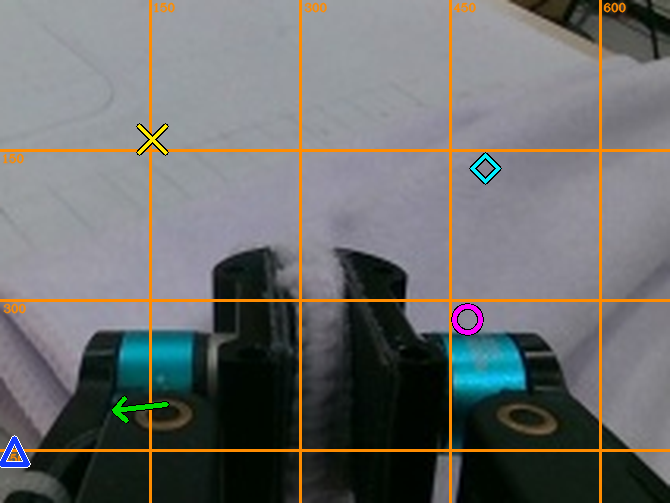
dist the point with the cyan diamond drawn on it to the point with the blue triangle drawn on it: 16.1 cm
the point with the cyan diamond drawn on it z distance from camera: 22.5 cm
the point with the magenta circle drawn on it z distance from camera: 19.0 cm
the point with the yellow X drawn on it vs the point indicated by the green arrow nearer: The point indicated by the green arrow
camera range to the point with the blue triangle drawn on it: 14.1 cm
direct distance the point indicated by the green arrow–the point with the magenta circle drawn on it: 13.5 cm
